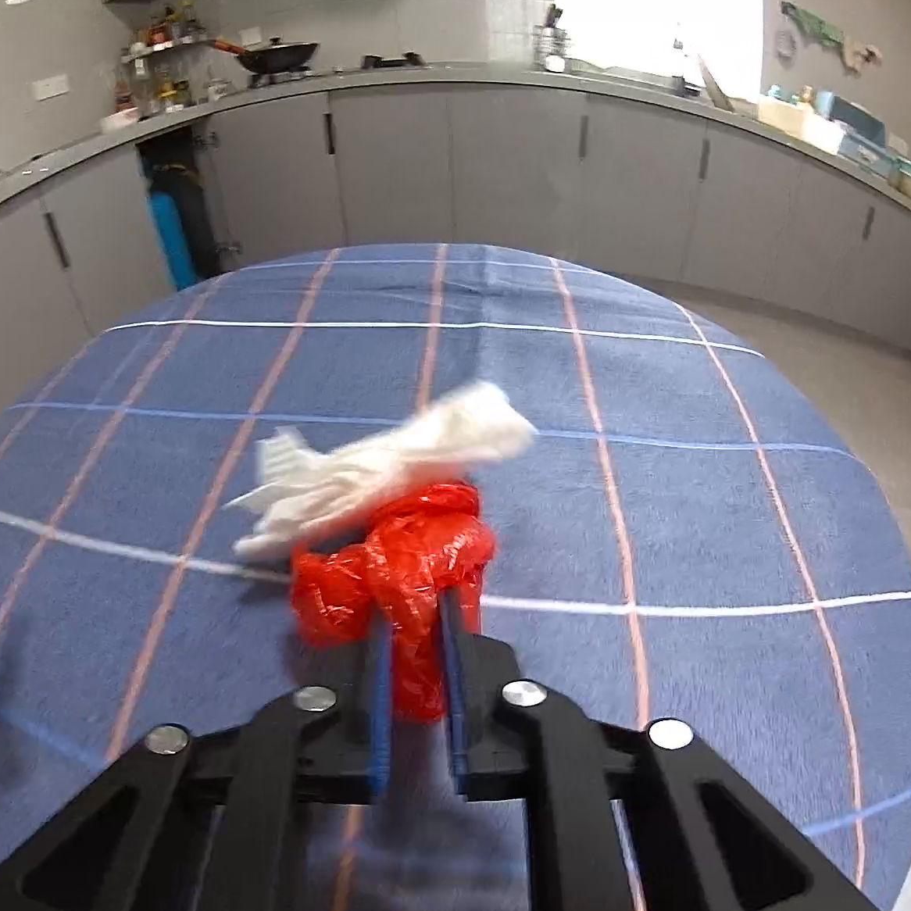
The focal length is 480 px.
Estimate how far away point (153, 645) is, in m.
0.164
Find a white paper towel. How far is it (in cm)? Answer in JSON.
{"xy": [384, 465], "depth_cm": 15.1}
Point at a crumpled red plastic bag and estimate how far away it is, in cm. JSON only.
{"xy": [408, 559], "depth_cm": 12.5}
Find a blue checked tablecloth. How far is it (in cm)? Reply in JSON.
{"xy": [572, 441], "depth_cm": 22.2}
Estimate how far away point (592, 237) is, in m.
1.455
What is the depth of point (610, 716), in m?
0.136
